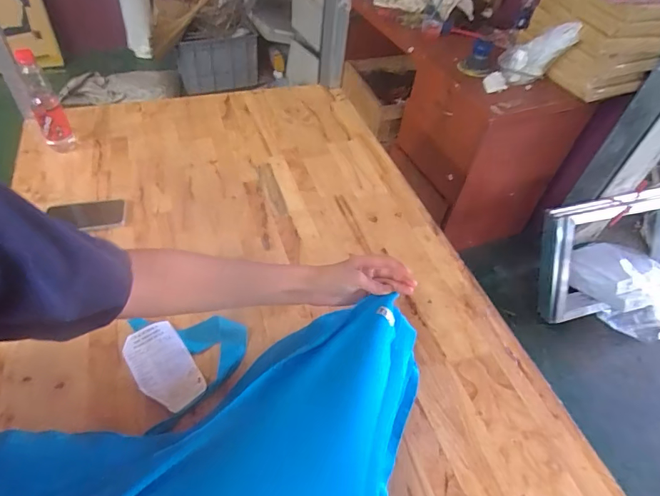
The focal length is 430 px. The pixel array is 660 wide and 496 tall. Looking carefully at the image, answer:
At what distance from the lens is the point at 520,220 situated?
191.9cm

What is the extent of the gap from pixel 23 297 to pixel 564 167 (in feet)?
6.355

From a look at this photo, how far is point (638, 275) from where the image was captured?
175.1 centimetres

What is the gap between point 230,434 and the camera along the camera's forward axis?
0.512 metres

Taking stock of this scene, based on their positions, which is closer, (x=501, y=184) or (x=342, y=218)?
(x=342, y=218)

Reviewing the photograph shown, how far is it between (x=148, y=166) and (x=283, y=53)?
6.691ft

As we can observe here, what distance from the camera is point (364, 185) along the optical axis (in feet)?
3.094

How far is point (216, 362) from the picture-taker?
64.4cm

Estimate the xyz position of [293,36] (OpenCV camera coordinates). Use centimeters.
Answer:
(-22.3, -129.2, 256.3)

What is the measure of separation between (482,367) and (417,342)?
0.345ft

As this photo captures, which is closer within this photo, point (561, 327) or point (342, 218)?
point (342, 218)

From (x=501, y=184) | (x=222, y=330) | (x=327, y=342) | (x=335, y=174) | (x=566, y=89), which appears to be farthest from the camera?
(x=501, y=184)

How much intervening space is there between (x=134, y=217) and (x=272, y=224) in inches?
10.69

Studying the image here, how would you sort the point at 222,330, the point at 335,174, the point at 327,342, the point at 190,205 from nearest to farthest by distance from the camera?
the point at 327,342 → the point at 222,330 → the point at 190,205 → the point at 335,174

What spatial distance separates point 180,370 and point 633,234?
2.421 m

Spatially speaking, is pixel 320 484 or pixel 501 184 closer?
pixel 320 484

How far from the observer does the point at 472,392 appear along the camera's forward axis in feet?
2.129

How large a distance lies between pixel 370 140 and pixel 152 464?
2.674 ft

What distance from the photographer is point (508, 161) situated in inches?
62.45

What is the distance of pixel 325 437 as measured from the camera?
52.2 centimetres

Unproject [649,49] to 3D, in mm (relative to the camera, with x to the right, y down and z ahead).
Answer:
(969, -604, 1322)

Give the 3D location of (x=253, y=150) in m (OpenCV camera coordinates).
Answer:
(-0.181, -0.231, 0.997)

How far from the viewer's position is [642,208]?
1779 mm
